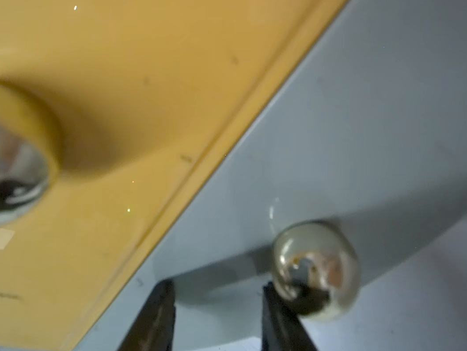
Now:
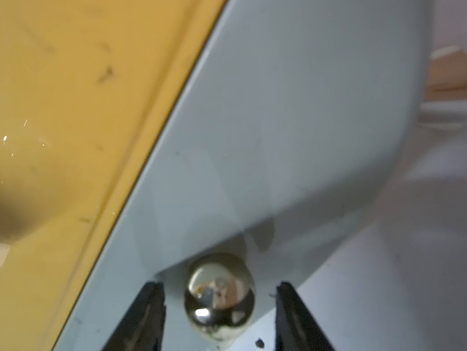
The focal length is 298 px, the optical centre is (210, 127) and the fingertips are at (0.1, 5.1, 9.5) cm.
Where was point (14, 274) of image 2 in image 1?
[87, 220]
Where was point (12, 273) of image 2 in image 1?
[85, 218]
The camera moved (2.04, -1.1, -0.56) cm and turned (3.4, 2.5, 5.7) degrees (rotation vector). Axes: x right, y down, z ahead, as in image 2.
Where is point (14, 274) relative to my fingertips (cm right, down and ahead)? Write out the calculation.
Same point in image 1: (87, 220)
Lens distortion: small
Without the rotation = (87, 220) rotated by (-3.4, -2.5, -5.7) degrees = (80, 255)
Disparity in x = 80 - 14 = 66 px
Pixels from centre = 80 - 210 = -130 px
Depth = (focal length * move right - pixels from centre * move ahead) / disparity = (298 * 2.04 - (-130) * (-0.56)) / 66 = (607.92 - 72.8) / 66 = 535.12 / 66 = 8.1 cm
Right of the camera: about -5.4 cm
Down from the camera: about 3.7 cm
From the fingertips = (right, down, depth) - fingertips = (-5.4, 3.7, 8.1) - (0.1, 5.1, 9.5) = (-5.5, -1.4, -1.4) cm
Between the fingers? no
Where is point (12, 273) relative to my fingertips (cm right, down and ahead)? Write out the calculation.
Same point in image 1: (85, 218)
Lens distortion: small
Without the rotation = (85, 218) rotated by (-3.4, -2.5, -5.7) degrees = (78, 253)
Disparity in x = 78 - 12 = 66 px
Pixels from centre = 78 - 210 = -132 px
Depth = (focal length * move right - pixels from centre * move ahead) / disparity = (298 * 2.04 - (-132) * (-0.56)) / 66 = (607.92 - 73.92) / 66 = 534 / 66 = 8.1 cm
Right of the camera: about -5.4 cm
Down from the camera: about 3.7 cm
From the fingertips = (right, down, depth) - fingertips = (-5.4, 3.7, 8.1) - (0.1, 5.1, 9.5) = (-5.5, -1.4, -1.4) cm
Between the fingers? no
